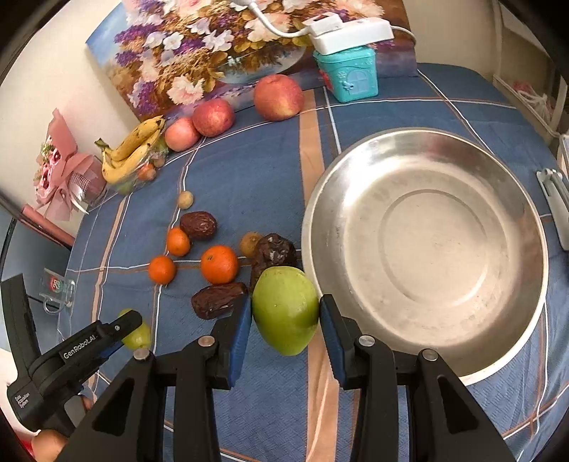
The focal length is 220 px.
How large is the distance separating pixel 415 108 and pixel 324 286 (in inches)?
10.92

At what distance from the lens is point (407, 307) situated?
147 mm

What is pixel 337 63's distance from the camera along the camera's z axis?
0.688 feet

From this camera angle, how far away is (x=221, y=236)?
24.2 centimetres

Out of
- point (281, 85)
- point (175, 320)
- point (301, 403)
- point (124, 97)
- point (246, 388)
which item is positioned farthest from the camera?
point (124, 97)

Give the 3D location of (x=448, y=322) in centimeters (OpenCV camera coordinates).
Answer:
(13.0, 6.2, 12.8)

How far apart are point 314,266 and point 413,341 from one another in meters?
0.100

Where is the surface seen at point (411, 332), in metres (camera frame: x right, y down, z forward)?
(0.098, 0.068, 0.138)

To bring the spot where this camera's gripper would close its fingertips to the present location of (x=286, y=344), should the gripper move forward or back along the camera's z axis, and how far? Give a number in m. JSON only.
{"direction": "back", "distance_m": 0.020}

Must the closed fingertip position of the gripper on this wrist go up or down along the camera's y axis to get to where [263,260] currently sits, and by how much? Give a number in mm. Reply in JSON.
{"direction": "up", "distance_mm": 23}

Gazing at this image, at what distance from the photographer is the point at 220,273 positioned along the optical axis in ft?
0.638

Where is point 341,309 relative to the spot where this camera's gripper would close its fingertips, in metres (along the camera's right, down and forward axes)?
(0.041, 0.011, 0.021)

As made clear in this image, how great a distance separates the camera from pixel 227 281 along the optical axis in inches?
7.84

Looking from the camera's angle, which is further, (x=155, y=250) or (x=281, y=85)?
(x=155, y=250)

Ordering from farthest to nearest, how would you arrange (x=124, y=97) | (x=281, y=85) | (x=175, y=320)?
(x=124, y=97), (x=281, y=85), (x=175, y=320)

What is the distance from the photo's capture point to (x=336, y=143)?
0.228m

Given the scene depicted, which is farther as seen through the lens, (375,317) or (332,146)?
(332,146)

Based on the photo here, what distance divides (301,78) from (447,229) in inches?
13.23

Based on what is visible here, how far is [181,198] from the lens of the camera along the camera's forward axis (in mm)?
278

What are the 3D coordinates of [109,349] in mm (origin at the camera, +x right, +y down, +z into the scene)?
(-140, 84, 117)

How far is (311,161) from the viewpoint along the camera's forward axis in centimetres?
23.1

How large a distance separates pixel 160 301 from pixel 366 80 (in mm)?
415

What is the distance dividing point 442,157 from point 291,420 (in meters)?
0.287

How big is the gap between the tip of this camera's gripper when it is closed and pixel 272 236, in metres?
0.069

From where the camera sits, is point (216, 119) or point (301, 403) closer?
point (301, 403)

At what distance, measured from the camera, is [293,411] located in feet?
0.463

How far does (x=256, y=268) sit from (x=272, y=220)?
64 millimetres
